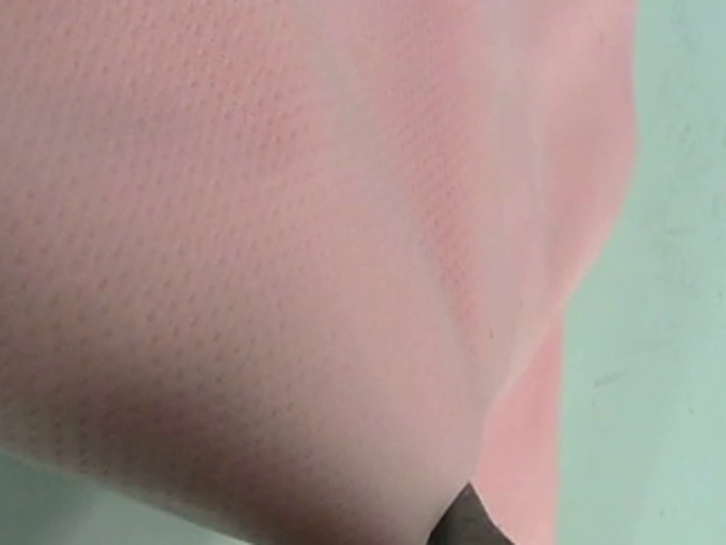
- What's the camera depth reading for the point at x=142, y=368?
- 10.4 cm
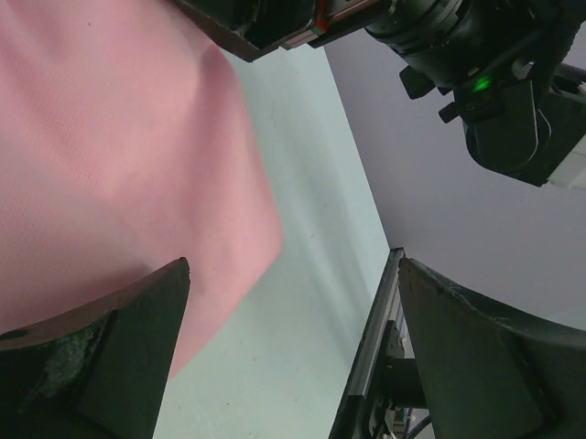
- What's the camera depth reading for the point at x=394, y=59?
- 58.8 cm
